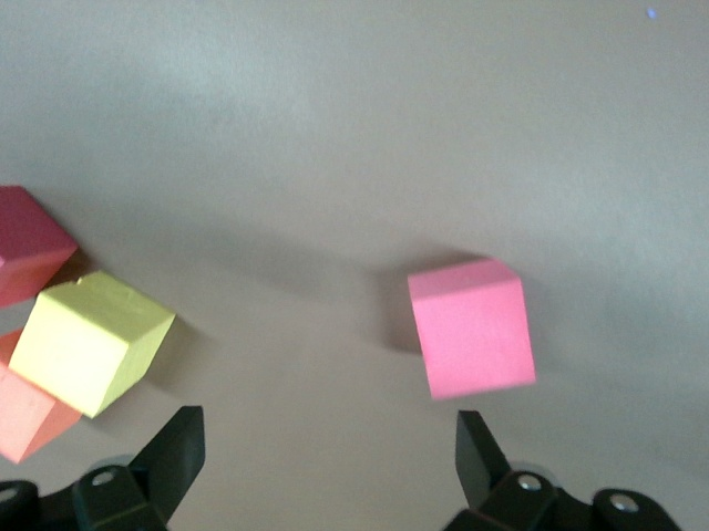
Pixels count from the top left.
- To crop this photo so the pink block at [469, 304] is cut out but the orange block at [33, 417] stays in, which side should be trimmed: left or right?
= right
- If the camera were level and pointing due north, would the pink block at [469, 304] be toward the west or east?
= east
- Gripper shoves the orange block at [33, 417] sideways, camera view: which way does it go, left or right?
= left
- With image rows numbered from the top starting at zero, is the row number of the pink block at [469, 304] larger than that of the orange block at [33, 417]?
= no
